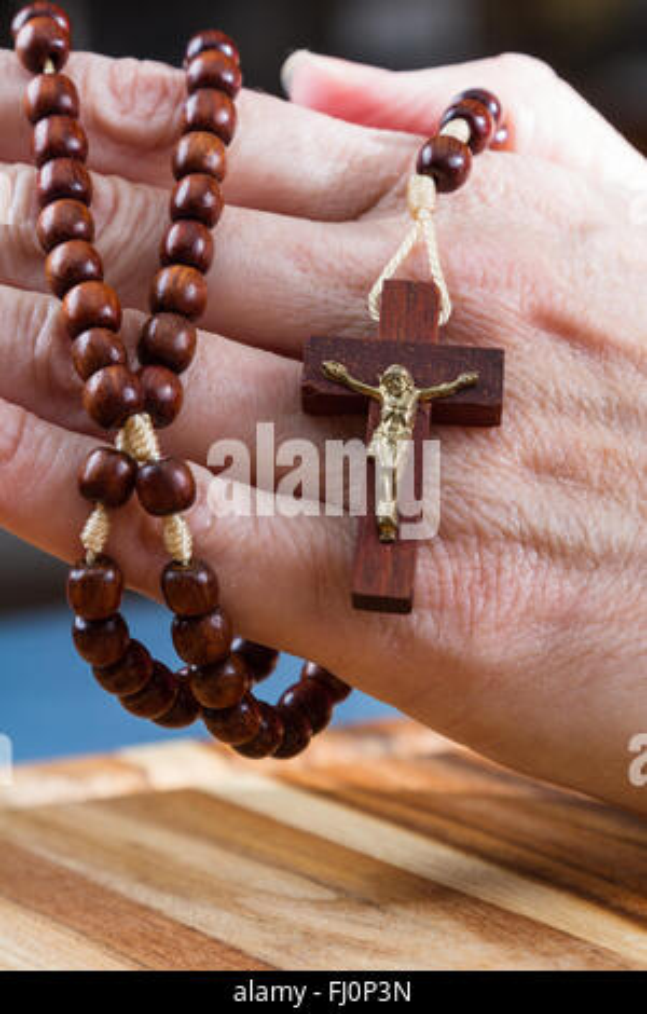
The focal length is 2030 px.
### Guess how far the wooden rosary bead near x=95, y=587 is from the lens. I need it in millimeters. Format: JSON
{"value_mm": 261}

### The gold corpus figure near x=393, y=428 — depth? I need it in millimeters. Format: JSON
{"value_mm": 264}

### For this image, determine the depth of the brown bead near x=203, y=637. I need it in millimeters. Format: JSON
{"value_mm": 262}

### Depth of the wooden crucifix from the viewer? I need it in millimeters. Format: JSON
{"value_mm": 268}

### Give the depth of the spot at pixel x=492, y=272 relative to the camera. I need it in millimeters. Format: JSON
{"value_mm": 291}

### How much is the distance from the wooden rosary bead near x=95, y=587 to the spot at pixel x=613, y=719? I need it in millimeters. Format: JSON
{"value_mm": 70}

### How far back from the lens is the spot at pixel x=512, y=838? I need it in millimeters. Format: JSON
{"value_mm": 288}

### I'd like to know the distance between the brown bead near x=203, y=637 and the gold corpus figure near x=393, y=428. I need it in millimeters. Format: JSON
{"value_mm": 37}

